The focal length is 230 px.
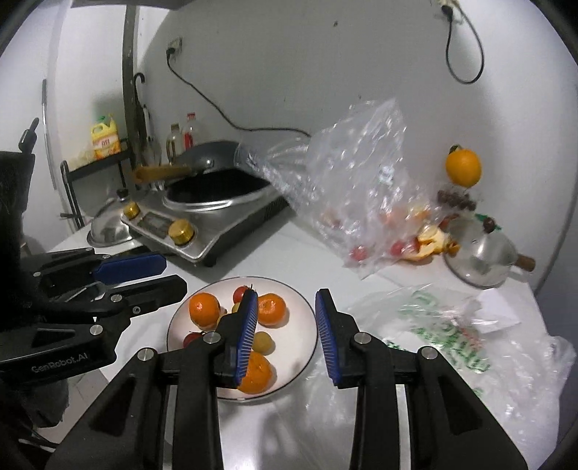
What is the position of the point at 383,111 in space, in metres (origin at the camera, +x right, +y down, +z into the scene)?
(0.158, -0.205, 0.312)

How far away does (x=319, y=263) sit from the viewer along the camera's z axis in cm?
38.7

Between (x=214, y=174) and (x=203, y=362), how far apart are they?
1.575ft

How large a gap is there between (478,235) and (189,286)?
0.524 meters

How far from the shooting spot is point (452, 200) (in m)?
0.437

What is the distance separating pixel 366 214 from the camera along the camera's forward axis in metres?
0.357

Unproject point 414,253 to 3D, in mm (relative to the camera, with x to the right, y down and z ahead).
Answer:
(224, 33, 359)

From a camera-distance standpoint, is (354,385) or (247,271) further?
(247,271)

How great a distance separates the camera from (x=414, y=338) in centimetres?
23.7

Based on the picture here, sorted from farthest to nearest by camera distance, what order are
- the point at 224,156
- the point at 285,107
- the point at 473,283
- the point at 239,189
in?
the point at 285,107 > the point at 224,156 > the point at 239,189 > the point at 473,283

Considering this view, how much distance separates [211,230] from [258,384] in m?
0.239

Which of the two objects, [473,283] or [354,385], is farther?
[473,283]

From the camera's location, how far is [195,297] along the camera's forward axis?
254 mm

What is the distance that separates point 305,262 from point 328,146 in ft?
0.648

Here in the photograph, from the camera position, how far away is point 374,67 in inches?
17.77

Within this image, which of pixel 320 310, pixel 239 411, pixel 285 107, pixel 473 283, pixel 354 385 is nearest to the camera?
pixel 354 385

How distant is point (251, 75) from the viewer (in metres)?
0.596

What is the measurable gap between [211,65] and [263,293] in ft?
2.667

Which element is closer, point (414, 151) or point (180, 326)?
point (180, 326)

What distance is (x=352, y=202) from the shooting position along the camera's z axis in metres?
0.365

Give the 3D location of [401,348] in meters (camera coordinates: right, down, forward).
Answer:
(0.140, 0.140, 0.229)

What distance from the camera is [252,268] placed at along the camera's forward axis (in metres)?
0.380

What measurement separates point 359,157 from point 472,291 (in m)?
0.312
